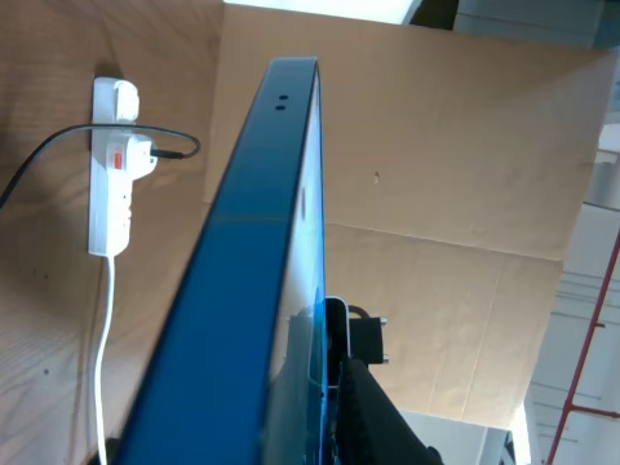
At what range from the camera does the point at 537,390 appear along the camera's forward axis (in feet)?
9.325

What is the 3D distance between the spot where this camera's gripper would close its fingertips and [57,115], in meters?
0.422

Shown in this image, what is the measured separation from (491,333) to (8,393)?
2.752ft

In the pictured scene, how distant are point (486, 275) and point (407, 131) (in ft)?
1.113

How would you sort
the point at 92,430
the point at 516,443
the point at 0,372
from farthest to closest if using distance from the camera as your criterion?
the point at 516,443 > the point at 92,430 > the point at 0,372

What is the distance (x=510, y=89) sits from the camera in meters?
0.794

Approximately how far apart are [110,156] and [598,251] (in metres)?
3.030

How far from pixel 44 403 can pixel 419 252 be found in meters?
0.684

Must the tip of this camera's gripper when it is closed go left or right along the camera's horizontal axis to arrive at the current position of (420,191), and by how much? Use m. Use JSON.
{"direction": "right", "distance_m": 0.225}

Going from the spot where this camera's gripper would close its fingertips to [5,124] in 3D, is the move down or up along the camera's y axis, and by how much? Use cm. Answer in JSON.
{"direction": "up", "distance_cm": 12.3}

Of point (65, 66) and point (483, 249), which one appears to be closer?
point (65, 66)

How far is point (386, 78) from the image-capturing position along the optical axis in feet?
2.691

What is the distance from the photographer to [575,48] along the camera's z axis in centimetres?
76.9

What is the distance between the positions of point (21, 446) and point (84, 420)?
0.125 meters

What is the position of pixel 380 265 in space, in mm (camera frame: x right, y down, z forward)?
(149, 70, 890)

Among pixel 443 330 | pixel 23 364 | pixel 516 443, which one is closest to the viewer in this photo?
pixel 23 364

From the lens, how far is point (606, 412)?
9.158 feet

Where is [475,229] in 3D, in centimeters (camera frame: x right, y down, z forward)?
(33.7, -0.6, 85.2)

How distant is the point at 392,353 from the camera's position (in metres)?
0.921

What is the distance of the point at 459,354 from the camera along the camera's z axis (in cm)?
90.7

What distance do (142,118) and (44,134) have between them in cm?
20.4

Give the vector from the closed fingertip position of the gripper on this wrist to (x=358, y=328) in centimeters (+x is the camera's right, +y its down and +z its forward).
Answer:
(2.5, 1.2, 10.7)

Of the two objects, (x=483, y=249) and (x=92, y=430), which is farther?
(x=483, y=249)

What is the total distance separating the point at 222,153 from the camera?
0.890 metres

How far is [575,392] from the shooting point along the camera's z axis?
277.9 cm

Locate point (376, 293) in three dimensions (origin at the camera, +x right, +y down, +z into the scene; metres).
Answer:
(0.142, 0.132, 0.902)

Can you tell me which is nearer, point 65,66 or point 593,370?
point 65,66
